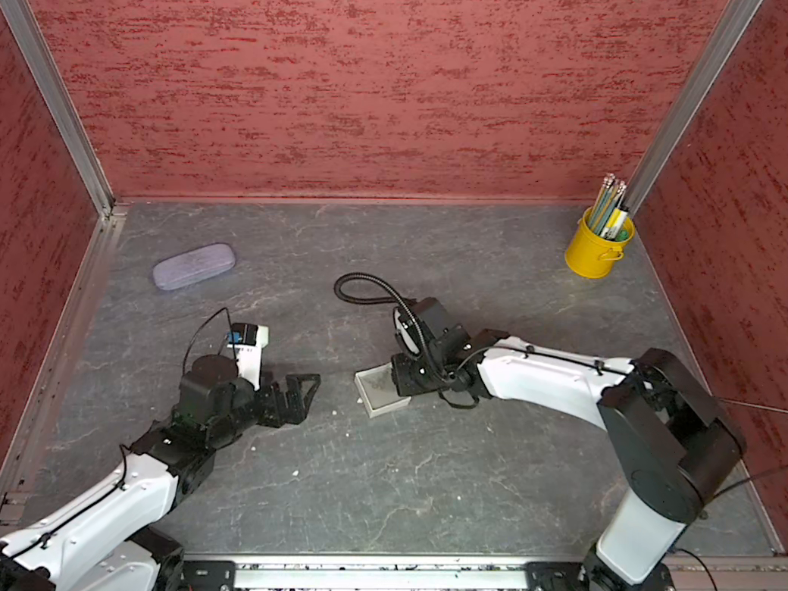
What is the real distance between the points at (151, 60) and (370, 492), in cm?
83.2
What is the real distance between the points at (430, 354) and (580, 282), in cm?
51.9
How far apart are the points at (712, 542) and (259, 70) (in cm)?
105.1
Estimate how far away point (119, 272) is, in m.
1.117
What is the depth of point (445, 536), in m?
0.807
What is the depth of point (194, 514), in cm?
82.6
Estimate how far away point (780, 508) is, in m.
0.850
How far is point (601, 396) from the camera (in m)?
0.512
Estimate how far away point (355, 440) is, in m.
0.897
